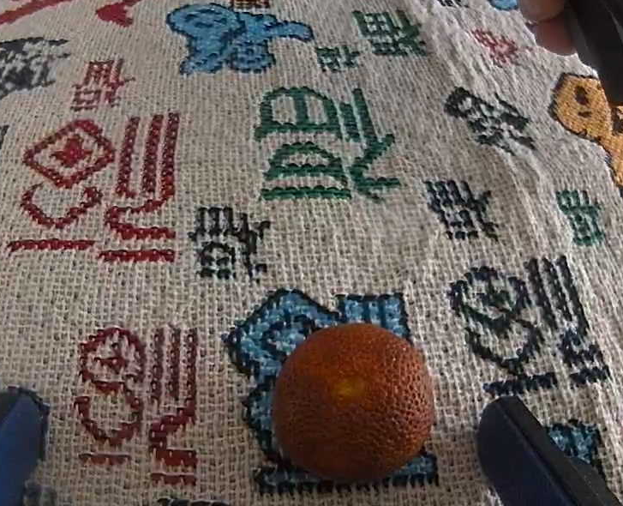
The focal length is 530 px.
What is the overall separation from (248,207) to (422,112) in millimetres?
76

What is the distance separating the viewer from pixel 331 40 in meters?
0.206

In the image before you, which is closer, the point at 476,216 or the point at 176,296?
the point at 176,296

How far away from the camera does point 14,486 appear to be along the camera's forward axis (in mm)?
84

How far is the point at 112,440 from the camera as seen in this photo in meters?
0.107

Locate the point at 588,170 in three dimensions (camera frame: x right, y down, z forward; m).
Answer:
(0.100, -0.029, 0.170)

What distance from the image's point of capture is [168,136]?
16.4 cm

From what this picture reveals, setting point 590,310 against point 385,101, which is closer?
point 590,310

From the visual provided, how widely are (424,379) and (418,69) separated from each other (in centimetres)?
13.9

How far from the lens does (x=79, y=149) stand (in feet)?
0.521

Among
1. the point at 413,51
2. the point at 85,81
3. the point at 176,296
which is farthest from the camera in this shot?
the point at 413,51

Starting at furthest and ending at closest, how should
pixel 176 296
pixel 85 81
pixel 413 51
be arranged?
pixel 413 51 → pixel 85 81 → pixel 176 296

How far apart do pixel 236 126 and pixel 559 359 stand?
12.1 centimetres

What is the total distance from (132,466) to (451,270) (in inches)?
3.75

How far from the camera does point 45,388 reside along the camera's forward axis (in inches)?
4.37

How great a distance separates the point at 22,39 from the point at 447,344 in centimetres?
21.4

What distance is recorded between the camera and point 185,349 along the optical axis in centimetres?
12.2

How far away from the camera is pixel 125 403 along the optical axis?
4.43 inches

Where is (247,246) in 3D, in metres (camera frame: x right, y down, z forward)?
(-0.017, -0.002, 0.141)

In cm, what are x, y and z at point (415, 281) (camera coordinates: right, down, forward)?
(2.8, 0.8, 13.9)

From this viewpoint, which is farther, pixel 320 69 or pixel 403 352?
pixel 320 69

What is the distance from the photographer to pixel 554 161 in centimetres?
17.0

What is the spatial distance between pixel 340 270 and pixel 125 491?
0.077 metres
